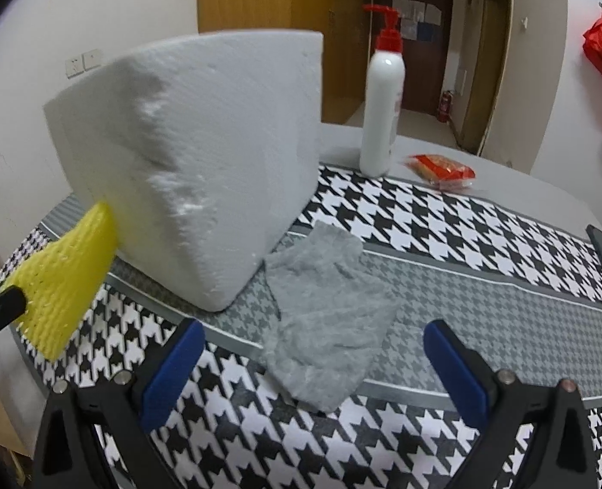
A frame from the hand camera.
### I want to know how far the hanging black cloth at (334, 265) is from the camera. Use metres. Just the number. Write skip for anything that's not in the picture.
skip

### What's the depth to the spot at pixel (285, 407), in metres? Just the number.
0.127

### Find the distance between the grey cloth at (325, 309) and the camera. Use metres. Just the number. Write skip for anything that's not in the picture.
0.171

